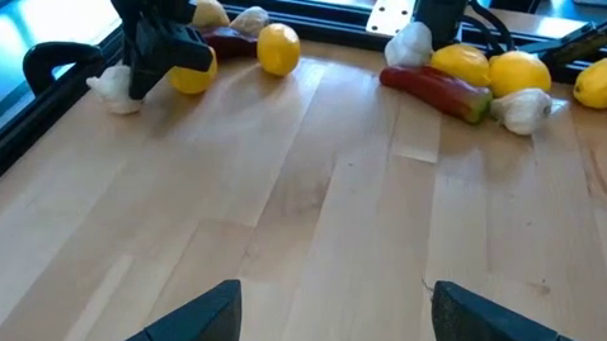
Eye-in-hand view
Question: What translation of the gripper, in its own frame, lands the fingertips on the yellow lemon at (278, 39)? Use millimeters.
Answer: Move the gripper 39 millimeters left, 96 millimeters up and 400 millimeters forward.

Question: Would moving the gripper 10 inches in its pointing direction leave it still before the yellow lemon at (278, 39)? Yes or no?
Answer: yes

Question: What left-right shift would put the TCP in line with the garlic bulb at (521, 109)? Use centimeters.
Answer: Just about 20.5 centimeters right.

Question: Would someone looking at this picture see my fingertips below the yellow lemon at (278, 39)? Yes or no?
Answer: Yes.

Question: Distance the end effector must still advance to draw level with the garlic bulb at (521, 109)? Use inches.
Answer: That'd be 12.8 inches.

